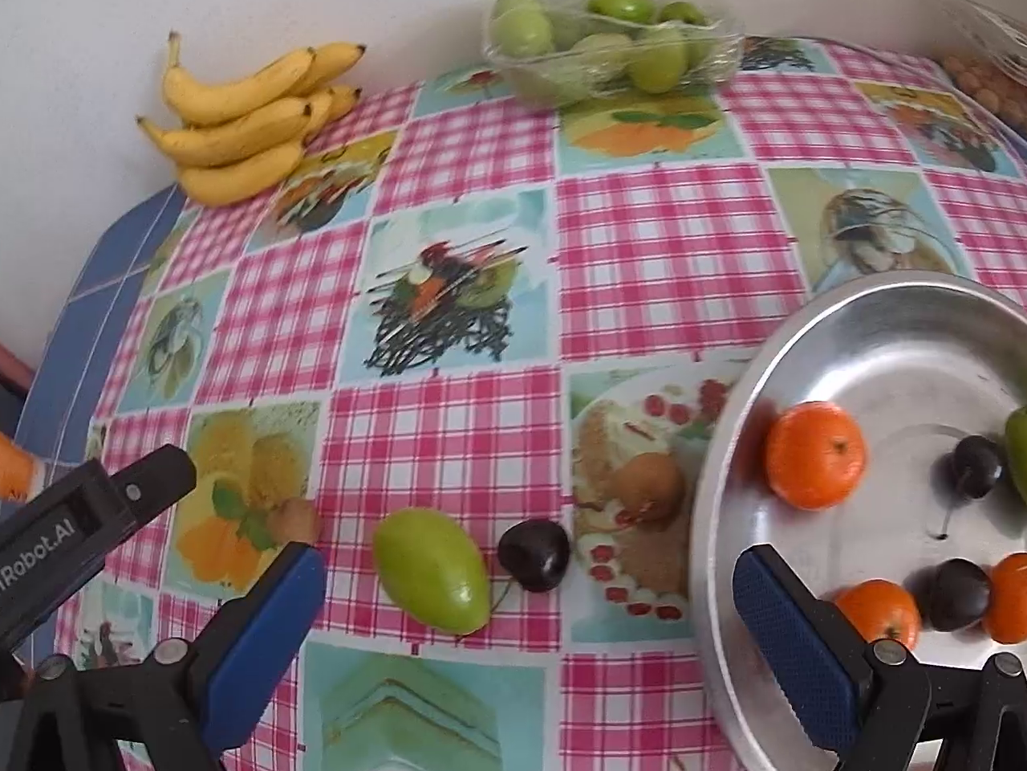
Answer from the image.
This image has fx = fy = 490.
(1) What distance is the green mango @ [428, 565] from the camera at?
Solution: 6.6 in
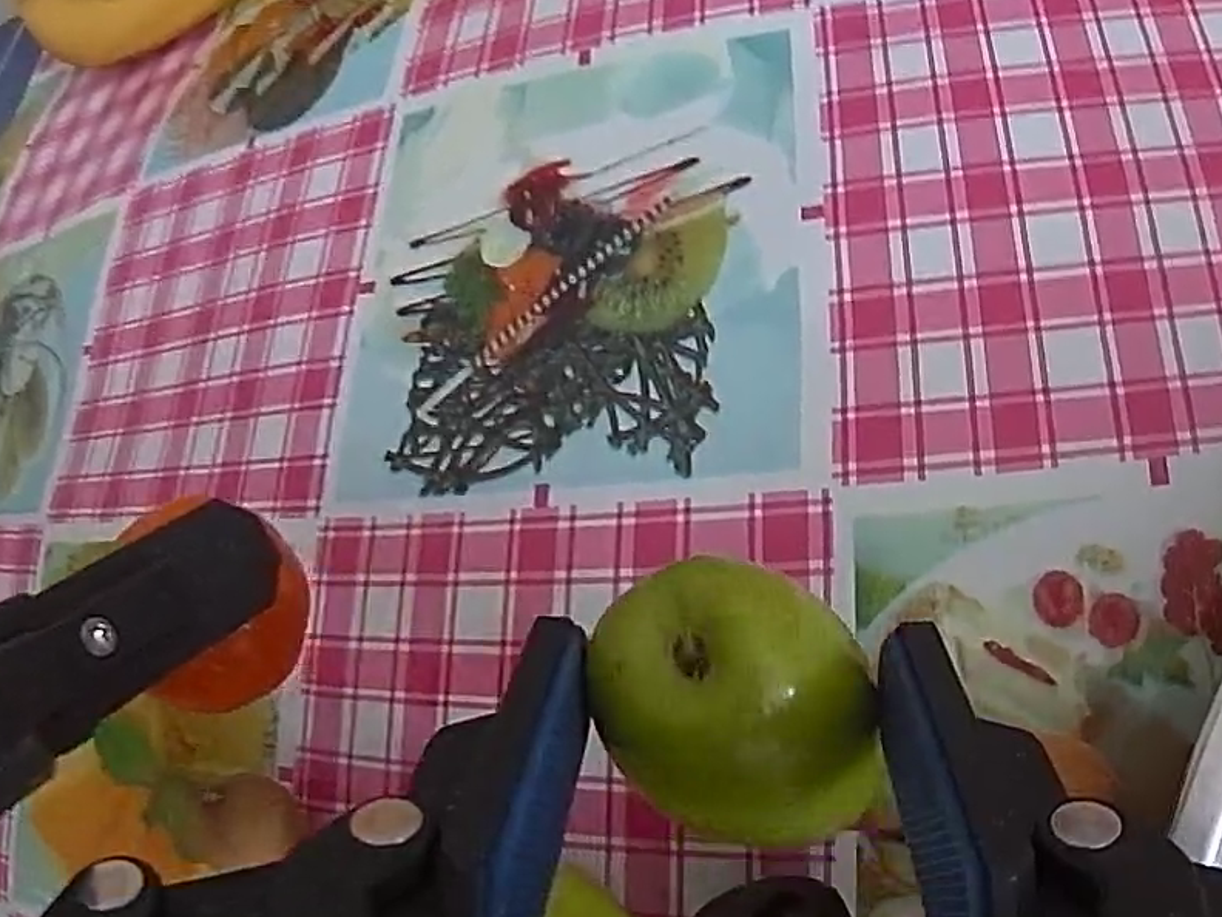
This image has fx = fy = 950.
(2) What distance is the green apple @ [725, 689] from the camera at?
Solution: 4.3 in
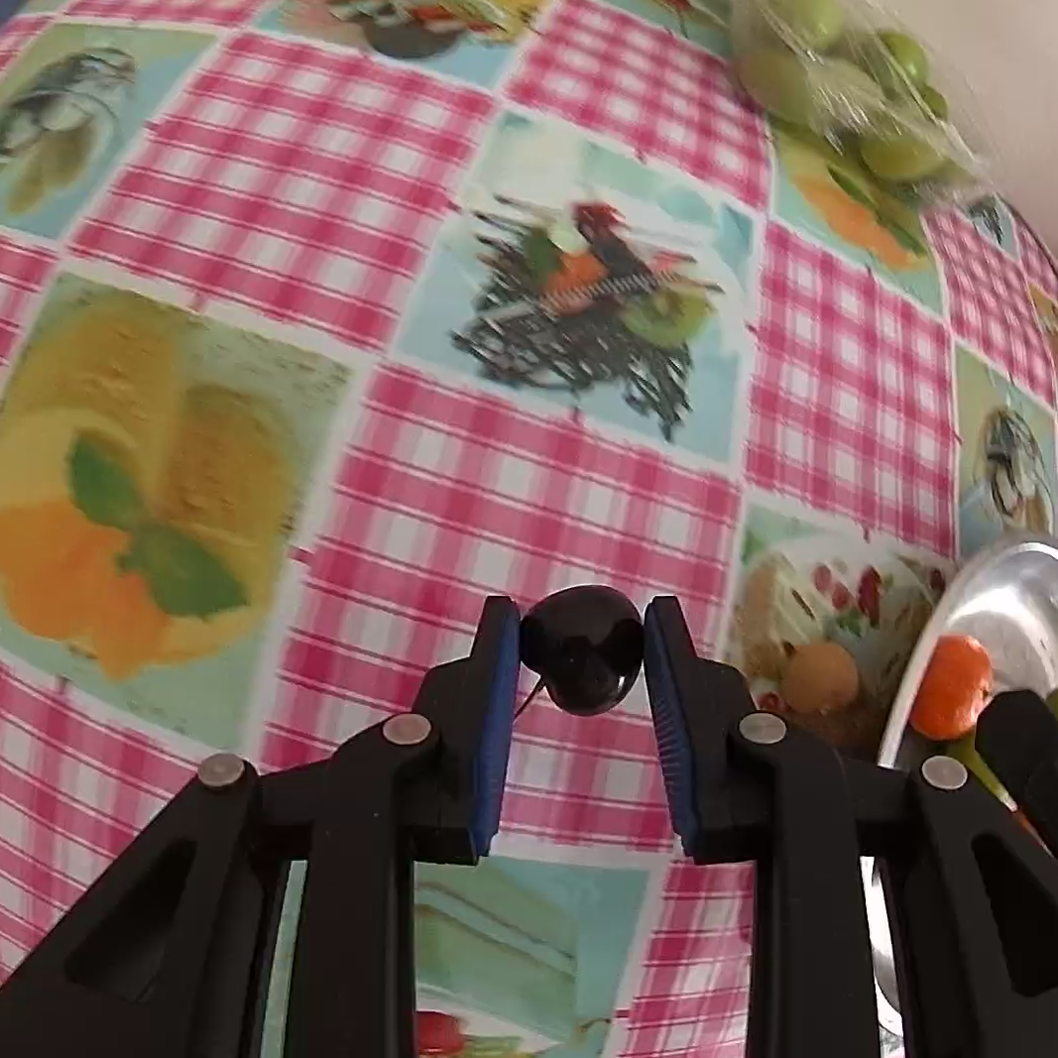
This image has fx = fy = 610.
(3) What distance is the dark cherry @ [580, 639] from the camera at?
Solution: 4.7 in
